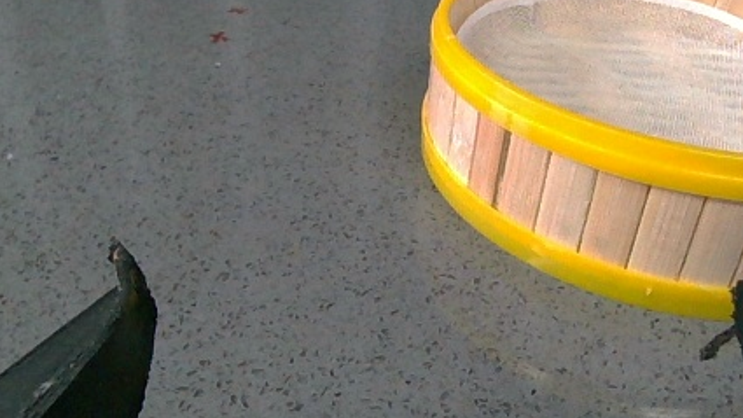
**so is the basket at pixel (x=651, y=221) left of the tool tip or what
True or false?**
false

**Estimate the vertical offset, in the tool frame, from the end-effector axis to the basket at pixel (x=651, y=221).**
6.7 cm down

